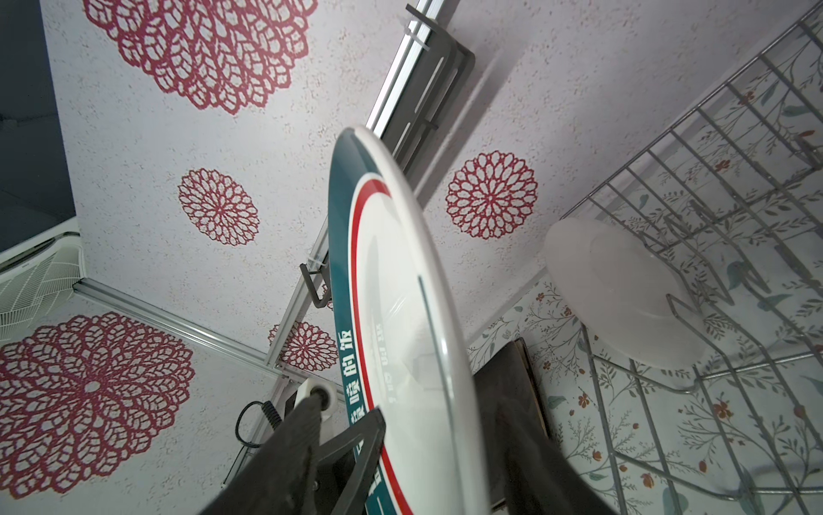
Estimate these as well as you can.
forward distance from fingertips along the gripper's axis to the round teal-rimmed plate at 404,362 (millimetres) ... 60
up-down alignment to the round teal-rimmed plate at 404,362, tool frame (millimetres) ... 41 down
